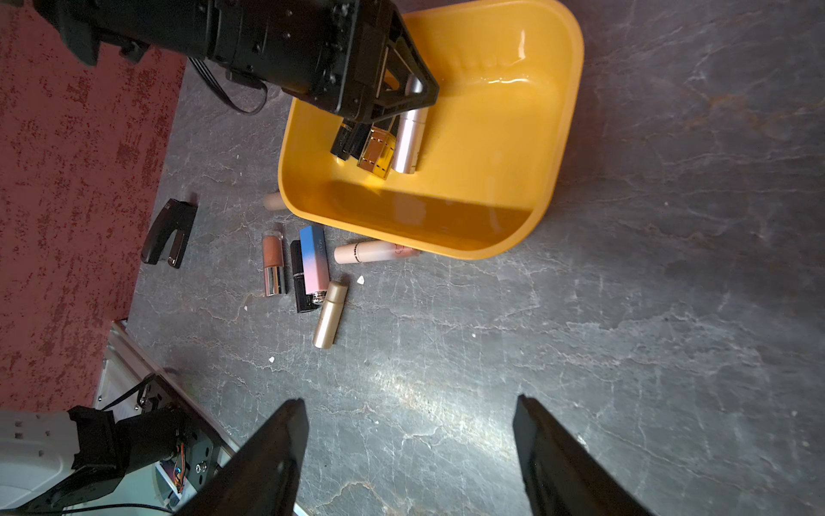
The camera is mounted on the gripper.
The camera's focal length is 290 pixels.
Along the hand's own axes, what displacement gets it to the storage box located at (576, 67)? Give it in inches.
right by 3.8 inches, then up by 4.0 inches, then forward by 5.2 inches

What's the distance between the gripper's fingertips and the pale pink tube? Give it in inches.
~7.6 inches

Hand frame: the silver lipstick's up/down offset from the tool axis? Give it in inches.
up by 2.4 inches

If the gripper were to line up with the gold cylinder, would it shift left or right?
left

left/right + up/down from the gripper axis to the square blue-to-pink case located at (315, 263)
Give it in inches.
left by 4.0 inches, then down by 2.4 inches

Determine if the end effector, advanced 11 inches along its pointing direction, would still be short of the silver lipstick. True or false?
false

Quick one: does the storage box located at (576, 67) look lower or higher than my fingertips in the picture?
higher

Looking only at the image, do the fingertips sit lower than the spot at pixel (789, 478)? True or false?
false

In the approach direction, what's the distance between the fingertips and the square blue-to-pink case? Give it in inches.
~8.3 inches

